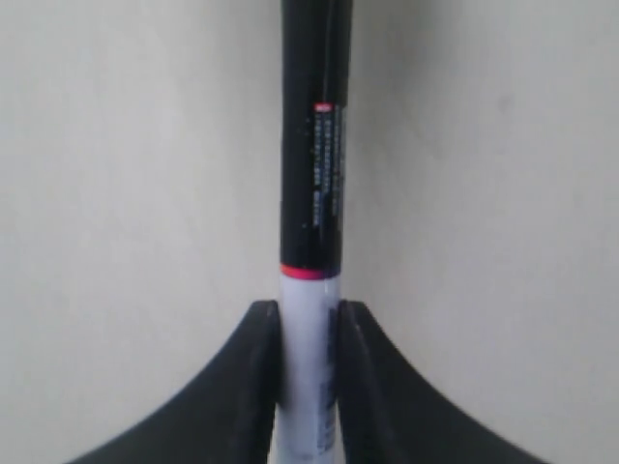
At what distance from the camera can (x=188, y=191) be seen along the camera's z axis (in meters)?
0.15

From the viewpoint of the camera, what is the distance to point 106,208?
167mm

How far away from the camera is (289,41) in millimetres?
91

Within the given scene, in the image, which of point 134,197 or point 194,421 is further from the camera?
point 134,197

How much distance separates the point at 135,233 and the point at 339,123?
0.10m

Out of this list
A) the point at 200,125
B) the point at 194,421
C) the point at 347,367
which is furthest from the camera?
the point at 200,125

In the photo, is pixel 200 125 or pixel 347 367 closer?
pixel 347 367

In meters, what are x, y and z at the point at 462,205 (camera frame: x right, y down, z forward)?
(0.042, -0.001, 0.130)

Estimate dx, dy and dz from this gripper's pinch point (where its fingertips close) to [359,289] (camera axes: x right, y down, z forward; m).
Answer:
(0.014, -0.008, 0.024)

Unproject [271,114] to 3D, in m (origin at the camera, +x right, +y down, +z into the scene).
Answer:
(-0.011, -0.029, 0.141)

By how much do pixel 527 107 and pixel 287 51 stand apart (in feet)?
0.22

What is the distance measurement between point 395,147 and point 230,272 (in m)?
0.07

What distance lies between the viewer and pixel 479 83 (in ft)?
0.40

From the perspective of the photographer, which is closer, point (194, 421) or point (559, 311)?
point (194, 421)

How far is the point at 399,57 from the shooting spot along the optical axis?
127 millimetres

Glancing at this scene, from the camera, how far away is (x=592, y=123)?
117 mm

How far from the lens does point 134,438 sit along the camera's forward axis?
63 mm

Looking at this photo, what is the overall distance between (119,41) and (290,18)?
0.09 meters

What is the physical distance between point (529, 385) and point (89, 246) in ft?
0.49

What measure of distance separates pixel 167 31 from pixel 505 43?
0.10 metres

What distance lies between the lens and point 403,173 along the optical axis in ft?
0.44

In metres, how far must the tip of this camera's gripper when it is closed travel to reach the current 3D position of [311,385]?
0.02

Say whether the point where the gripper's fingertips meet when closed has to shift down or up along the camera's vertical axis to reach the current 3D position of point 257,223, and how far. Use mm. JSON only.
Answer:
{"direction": "up", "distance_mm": 28}

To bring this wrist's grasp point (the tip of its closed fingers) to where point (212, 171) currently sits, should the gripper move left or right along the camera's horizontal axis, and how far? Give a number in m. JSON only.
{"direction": "left", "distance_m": 0.032}

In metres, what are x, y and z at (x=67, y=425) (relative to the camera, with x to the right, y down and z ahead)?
(-0.097, 0.087, 0.194)

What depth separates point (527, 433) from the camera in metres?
0.14

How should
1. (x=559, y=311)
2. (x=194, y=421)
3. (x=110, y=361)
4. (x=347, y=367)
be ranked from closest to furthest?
1. (x=194, y=421)
2. (x=347, y=367)
3. (x=559, y=311)
4. (x=110, y=361)
